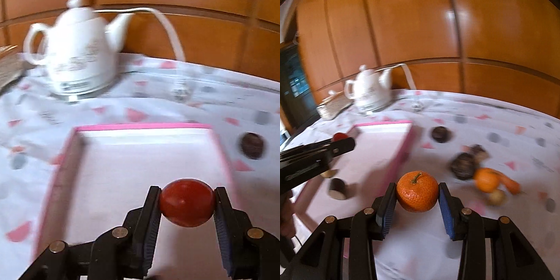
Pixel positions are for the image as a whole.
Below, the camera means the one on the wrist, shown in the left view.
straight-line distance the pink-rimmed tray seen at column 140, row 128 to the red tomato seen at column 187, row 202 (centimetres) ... 19
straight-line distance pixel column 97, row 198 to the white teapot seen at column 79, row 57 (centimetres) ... 25
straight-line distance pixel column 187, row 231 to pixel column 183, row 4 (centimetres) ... 44
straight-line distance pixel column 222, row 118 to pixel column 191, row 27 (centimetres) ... 24
